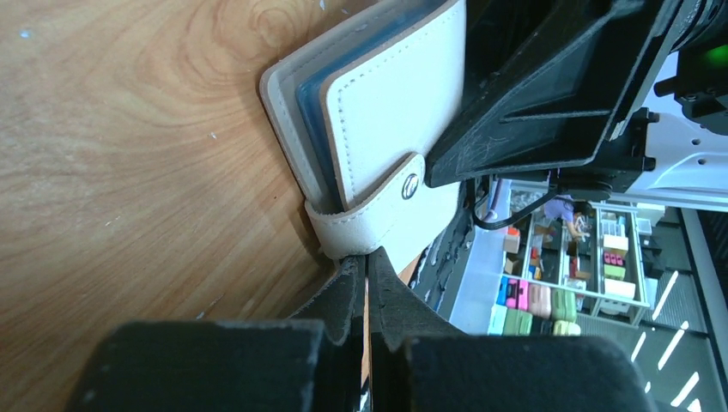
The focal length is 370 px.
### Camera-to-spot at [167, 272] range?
3.1 inches

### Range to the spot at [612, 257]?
179.6 inches

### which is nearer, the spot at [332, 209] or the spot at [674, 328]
the spot at [332, 209]

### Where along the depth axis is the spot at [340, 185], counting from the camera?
4.4 inches

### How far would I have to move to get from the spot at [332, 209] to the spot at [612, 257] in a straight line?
212.5 inches

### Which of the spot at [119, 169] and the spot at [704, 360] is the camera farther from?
the spot at [704, 360]

